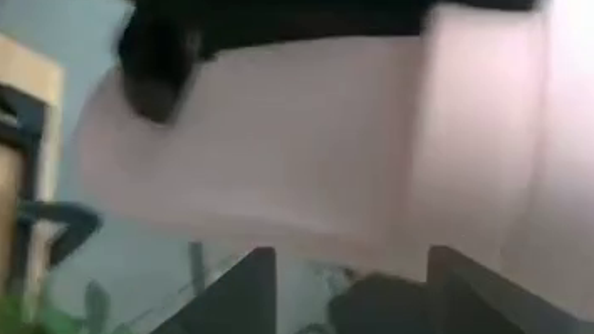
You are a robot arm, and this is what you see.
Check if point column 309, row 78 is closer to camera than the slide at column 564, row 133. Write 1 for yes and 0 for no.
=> 0
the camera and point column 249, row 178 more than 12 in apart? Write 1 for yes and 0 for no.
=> 0
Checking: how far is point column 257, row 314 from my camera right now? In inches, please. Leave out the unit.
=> 3.1
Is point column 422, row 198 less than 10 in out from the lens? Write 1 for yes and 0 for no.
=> 1
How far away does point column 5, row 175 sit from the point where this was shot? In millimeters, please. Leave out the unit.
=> 626
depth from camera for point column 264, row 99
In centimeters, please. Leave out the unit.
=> 14.1
